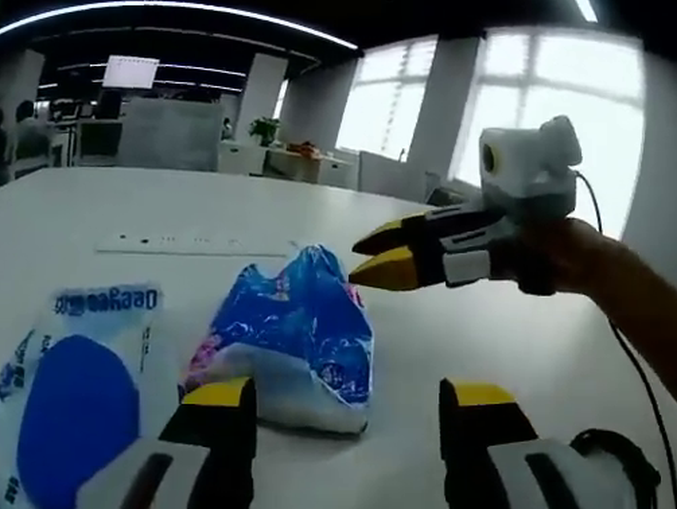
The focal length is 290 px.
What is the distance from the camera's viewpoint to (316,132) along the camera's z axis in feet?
16.154

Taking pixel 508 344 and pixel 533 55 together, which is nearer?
pixel 508 344

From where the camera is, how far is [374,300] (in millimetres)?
298

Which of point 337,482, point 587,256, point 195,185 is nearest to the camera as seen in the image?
point 337,482

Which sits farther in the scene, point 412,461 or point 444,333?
point 444,333

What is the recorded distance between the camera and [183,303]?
213mm

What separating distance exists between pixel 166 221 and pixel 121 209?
0.101m

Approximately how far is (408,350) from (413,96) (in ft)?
11.671

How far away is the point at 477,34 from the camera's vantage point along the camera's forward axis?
2.058 m

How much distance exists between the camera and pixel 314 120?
197.82 inches

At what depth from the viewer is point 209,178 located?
700mm

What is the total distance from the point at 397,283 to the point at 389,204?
79.5 cm

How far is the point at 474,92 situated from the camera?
2246 mm

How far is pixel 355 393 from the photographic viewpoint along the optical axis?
0.443ft

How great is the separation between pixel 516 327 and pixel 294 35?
5505 mm

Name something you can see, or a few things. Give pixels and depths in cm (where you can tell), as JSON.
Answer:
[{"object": "black cable", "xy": [639, 462]}, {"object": "white table", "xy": [467, 327], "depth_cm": 28.3}, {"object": "socket strip", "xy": [183, 241], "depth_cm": 31.7}]

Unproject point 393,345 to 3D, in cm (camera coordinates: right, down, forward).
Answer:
(4.6, 7.8, 23.2)

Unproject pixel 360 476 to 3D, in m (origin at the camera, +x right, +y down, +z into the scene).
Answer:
(0.009, 0.114, 0.114)
